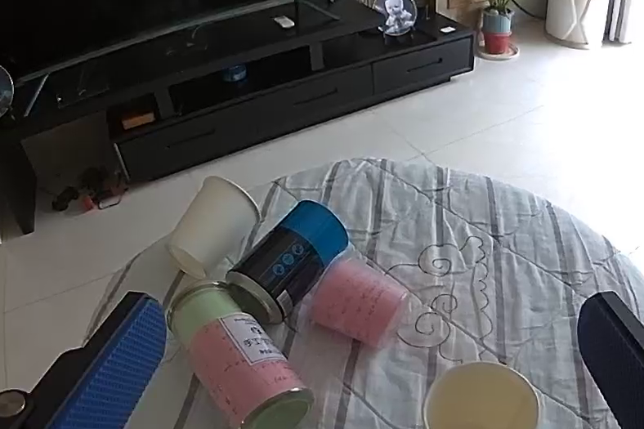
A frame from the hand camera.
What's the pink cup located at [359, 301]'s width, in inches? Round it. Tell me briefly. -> The pink cup located at [359, 301] is roughly 3 inches across.
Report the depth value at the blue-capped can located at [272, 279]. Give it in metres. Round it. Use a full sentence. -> The distance from the camera to the blue-capped can located at [272, 279] is 0.41 metres.
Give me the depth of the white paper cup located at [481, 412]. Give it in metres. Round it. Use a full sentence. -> The estimated depth of the white paper cup located at [481, 412] from the camera is 0.28 metres.
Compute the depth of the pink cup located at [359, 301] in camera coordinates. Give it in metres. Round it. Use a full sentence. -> Measured from the camera, the pink cup located at [359, 301] is 0.40 metres away.
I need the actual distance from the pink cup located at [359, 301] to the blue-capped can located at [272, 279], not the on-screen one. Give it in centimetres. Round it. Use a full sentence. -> The direct distance between the pink cup located at [359, 301] and the blue-capped can located at [272, 279] works out to 8 centimetres.
